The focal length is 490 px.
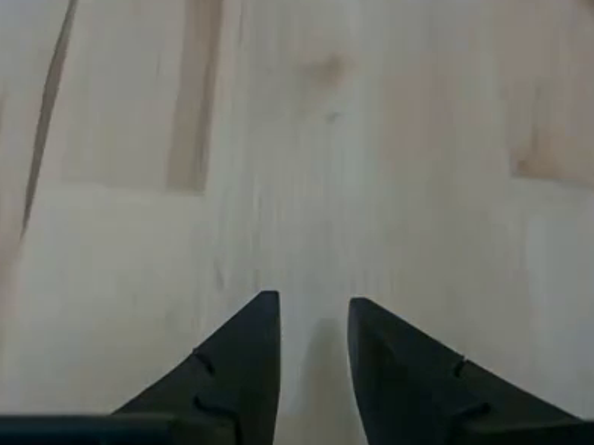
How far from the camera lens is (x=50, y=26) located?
13.9 cm

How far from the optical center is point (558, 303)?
5.28 inches

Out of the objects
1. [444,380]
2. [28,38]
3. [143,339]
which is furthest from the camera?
[28,38]

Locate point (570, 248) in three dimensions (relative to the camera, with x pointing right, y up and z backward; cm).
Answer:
(7.6, -0.7, -14.1)

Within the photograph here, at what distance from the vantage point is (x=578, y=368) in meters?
0.13

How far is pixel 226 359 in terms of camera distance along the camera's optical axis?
0.07 m

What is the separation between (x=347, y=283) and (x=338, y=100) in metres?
0.06

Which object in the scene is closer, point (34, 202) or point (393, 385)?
point (393, 385)

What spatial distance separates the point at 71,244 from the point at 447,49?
126mm

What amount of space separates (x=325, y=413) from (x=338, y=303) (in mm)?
27

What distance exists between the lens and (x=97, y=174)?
12.6cm

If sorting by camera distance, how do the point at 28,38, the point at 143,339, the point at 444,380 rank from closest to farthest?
the point at 444,380 < the point at 143,339 < the point at 28,38

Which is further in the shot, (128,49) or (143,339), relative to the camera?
(128,49)

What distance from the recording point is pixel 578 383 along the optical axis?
0.418ft

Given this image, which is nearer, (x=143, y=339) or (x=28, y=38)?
(x=143, y=339)

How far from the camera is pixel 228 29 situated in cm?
14.8

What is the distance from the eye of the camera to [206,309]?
0.12 metres

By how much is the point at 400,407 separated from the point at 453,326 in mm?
57

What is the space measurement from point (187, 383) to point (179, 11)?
0.12 meters

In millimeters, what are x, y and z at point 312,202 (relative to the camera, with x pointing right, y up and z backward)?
(4, 5, -133)

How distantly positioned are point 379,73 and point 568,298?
0.08 m

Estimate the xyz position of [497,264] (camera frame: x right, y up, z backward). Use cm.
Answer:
(5.4, -1.1, -13.5)

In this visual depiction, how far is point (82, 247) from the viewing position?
11.9cm
